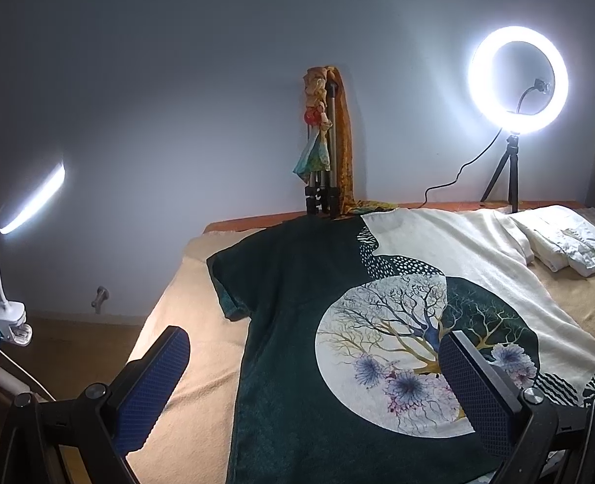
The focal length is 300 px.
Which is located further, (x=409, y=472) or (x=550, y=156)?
(x=550, y=156)

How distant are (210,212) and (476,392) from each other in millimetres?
734

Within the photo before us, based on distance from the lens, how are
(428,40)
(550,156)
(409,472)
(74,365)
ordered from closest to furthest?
(409,472) → (428,40) → (550,156) → (74,365)

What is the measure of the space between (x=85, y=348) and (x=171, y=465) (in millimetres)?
891

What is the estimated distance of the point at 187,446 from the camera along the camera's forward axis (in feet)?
0.768

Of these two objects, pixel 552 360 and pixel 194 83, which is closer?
pixel 552 360

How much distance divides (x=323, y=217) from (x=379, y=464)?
1.786 feet

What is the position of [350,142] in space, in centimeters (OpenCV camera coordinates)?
(11.4, -21.6, 61.9)

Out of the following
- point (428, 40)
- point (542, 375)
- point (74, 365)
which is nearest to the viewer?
point (542, 375)

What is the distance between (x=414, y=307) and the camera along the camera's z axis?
0.382 m

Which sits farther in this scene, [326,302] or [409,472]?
[326,302]

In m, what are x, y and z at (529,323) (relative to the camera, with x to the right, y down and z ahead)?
(0.317, 0.114, 0.309)

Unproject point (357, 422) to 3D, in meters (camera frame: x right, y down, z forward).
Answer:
(0.057, 0.175, 0.248)

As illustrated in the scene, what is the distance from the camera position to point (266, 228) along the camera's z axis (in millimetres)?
659

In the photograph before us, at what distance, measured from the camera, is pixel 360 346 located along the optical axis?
1.099 ft

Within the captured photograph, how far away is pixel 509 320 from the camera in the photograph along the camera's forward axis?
32.2cm

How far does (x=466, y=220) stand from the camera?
0.583 m

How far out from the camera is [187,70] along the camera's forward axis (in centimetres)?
57.3

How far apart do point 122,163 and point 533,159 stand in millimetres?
1147

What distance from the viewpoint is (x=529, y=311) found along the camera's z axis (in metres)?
0.325

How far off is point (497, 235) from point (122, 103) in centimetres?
91.2

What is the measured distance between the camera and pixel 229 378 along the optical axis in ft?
1.031

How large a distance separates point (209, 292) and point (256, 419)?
0.819 ft
